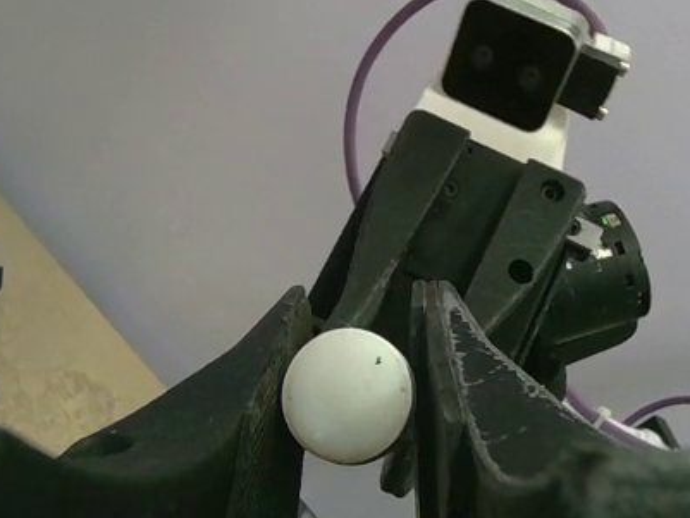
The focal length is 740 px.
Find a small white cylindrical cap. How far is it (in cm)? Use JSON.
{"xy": [350, 377], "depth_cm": 10.3}
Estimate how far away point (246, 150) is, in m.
0.796
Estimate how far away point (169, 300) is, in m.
0.846
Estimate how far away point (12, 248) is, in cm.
75.9
